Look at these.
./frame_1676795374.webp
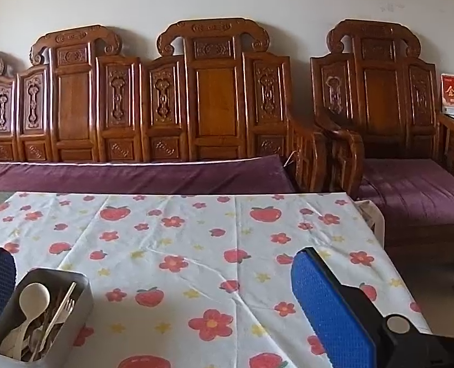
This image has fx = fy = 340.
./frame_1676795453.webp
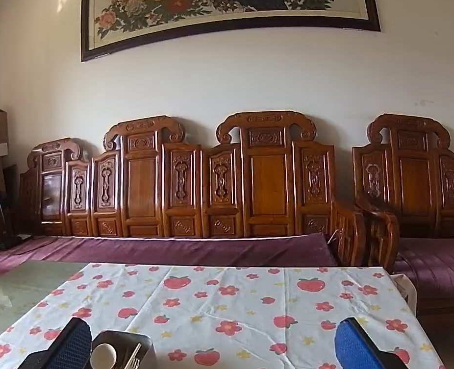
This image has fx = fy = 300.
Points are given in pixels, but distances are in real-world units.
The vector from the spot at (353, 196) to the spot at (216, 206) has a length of 0.74 m.
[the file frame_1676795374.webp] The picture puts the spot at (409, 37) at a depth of 1.44 m.
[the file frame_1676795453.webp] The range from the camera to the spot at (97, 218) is 1.73 m.
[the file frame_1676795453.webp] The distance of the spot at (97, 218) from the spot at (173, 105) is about 0.81 m.
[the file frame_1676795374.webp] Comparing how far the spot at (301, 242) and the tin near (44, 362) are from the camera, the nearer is the tin near (44, 362).
